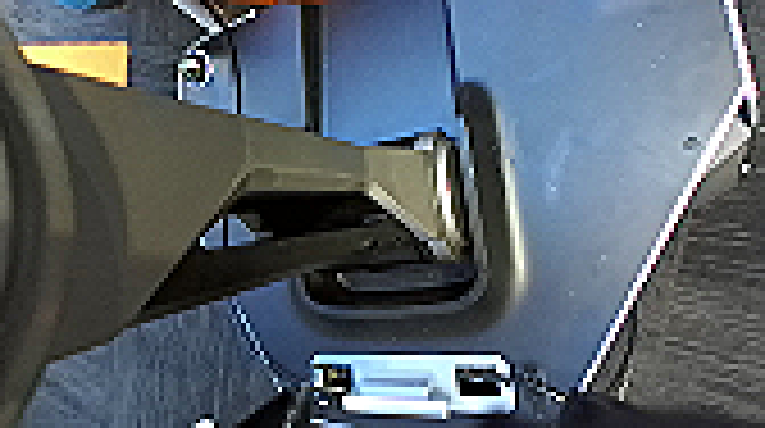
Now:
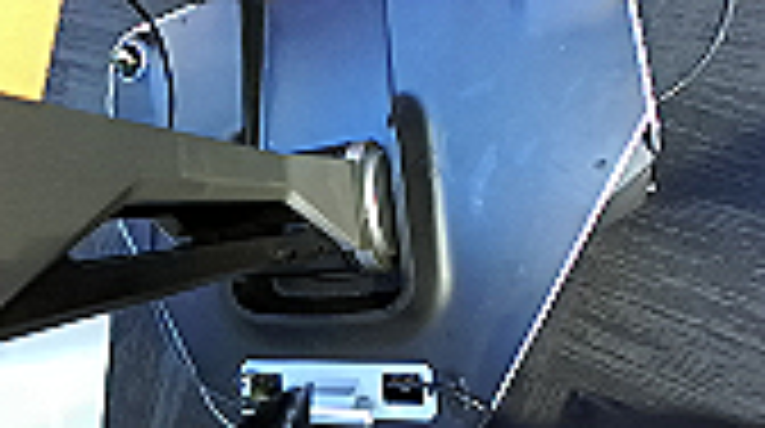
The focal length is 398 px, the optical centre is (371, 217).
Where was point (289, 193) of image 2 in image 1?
[370, 184]
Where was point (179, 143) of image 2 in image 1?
[279, 135]
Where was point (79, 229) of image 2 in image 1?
[211, 218]
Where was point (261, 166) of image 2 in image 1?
[346, 157]
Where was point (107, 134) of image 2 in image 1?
[221, 126]
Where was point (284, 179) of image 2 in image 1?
[365, 170]
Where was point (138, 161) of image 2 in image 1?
[249, 152]
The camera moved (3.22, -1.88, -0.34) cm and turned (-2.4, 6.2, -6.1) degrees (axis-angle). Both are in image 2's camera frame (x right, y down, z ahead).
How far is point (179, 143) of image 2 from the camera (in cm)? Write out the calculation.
Same point in image 1: (279, 135)
Lens distortion: small
Corrected for the turn = (279, 135) rotated by (2.4, -6.2, 6.1) degrees = (242, 103)
Parallax in x = 242 - 179 = 63 px
Pixels from centre = 242 - 371 = -129 px
Depth = (focal length · move right - pixels from centre · move ahead) / parallax = (398 · 3.22 - (-129) · (-0.34)) / 63 = (1281.56 - 43.86) / 63 = 1237.7 / 63 = 19.6 cm
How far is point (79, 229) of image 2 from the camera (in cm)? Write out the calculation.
Same point in image 1: (211, 218)
Lens distortion: small
Corrected for the turn = (211, 218) rotated by (2.4, -6.2, 6.1) degrees = (160, 181)
Parallax in x = 160 - 79 = 81 px
Pixels from centre = 160 - 371 = -211 px
Depth = (focal length · move right - pixels from centre · move ahead) / parallax = (398 · 3.22 - (-211) · (-0.34)) / 81 = (1281.56 - 71.74) / 81 = 1209.82 / 81 = 14.9 cm
